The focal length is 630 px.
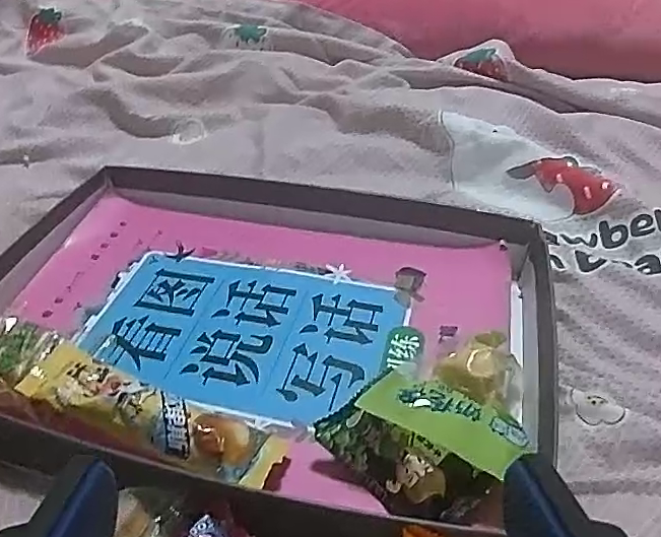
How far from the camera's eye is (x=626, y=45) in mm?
683

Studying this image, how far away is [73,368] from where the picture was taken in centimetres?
25.4

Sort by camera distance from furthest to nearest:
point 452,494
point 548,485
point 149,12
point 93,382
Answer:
point 149,12 → point 93,382 → point 452,494 → point 548,485

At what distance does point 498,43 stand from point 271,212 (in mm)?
355

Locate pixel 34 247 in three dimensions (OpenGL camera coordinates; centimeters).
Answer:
(-18.2, 1.5, -35.4)

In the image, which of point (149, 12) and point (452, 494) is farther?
point (149, 12)

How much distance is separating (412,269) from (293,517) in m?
0.193

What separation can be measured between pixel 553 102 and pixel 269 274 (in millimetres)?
357

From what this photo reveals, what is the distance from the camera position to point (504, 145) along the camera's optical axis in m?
0.450

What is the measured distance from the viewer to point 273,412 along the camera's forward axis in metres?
0.278

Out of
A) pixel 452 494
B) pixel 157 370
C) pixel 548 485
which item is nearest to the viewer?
pixel 548 485

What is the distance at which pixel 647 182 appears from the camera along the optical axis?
45.1 centimetres

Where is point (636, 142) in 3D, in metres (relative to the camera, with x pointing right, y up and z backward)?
(0.266, 0.112, -0.490)

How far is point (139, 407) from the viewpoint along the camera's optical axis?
240 mm

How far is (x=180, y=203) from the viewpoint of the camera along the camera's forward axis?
1.380ft

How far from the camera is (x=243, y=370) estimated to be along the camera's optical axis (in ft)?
0.980

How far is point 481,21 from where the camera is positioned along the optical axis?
69.2cm

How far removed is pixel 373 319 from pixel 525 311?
84 mm

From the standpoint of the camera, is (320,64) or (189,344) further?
(320,64)

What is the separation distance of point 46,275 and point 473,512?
0.282 meters

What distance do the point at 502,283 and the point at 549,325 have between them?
2.51 inches

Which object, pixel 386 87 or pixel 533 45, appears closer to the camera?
pixel 386 87

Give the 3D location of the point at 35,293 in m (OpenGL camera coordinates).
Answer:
(-0.176, -0.014, -0.342)
